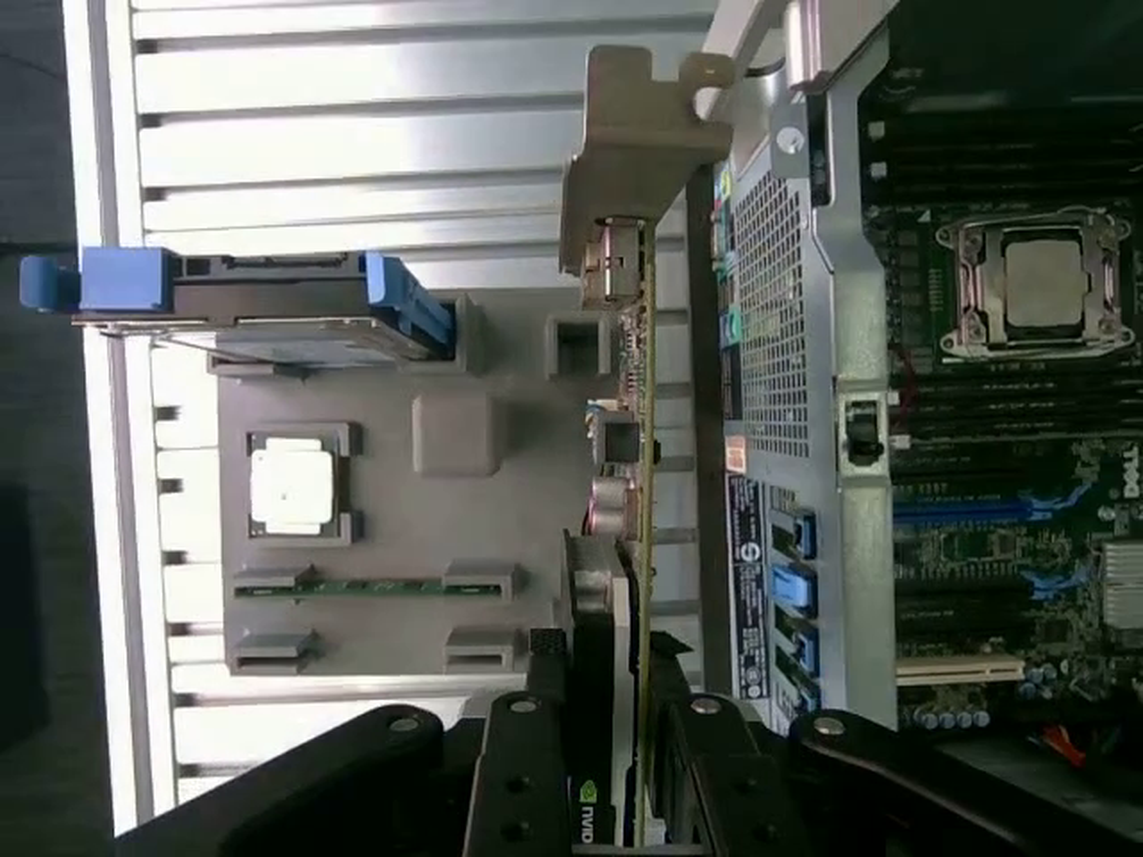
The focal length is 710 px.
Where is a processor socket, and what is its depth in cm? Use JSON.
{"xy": [1038, 275], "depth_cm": 35.7}
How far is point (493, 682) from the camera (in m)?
0.387
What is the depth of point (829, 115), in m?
0.229
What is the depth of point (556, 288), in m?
0.380
